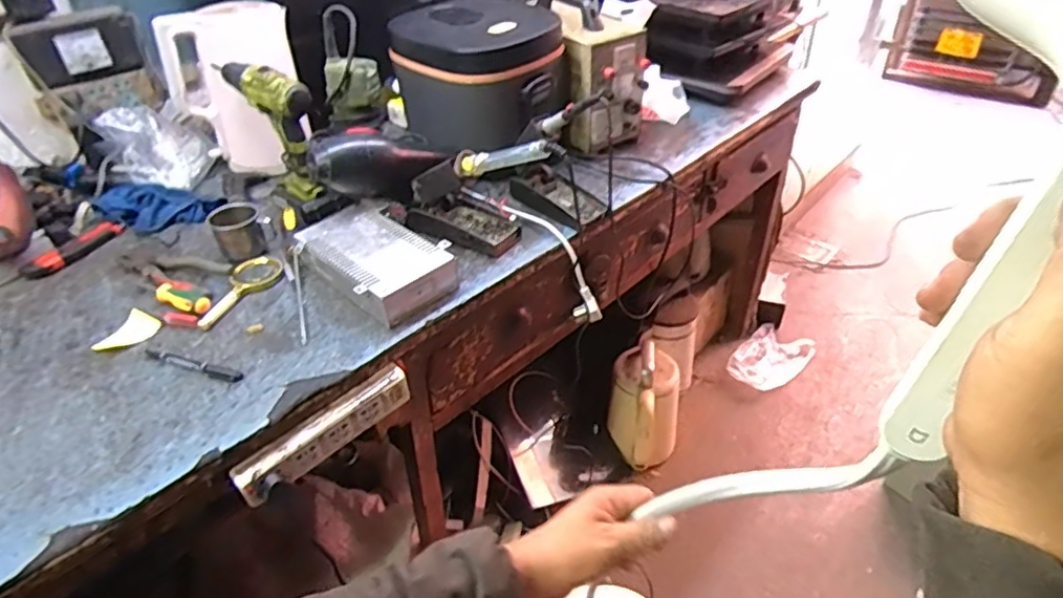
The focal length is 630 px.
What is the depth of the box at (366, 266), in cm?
86.7
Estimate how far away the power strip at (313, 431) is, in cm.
72.2
